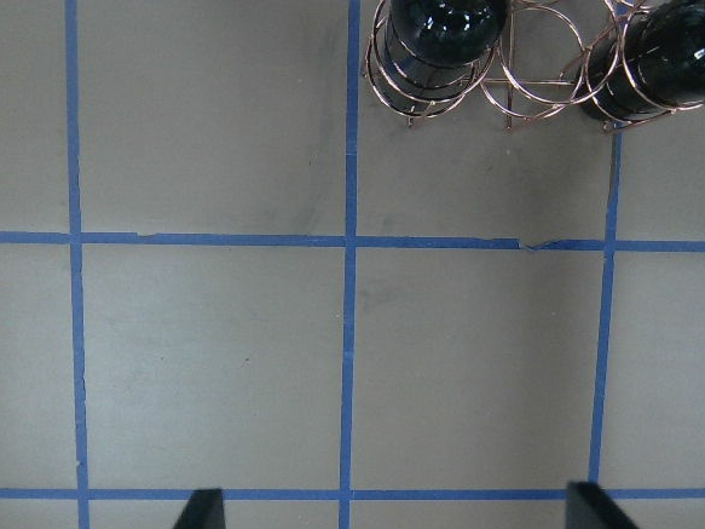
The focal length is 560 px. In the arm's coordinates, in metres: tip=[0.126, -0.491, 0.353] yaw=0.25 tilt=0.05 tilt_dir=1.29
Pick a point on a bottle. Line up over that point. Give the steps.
Bottle: at (679, 47)
Going straight down, the gripper lands at: (355, 334)
Gap right in the picture ≈ 0.209 m
Gap up in the picture ≈ 0.204 m
Picture right, in the arm's axes = (cos(yaw), sin(yaw)) = (cos(0.25), sin(0.25)) = (0.969, 0.247)
Picture up, in the arm's axes = (-sin(yaw), cos(yaw)) = (-0.247, 0.969)
Move = gap right × picture right + gap up × picture up = 0.209 × (0.969, 0.247) + 0.204 × (-0.247, 0.969) = (0.152, 0.249) m
New position = tip + move = (0.126, -0.491) + (0.152, 0.249) = (0.278, -0.242) m
Length of the move = √(0.152² + 0.249²) = 0.292 m
Lined up before the move (within 0.02 m)? 0.292 ≥ 0.02, so no
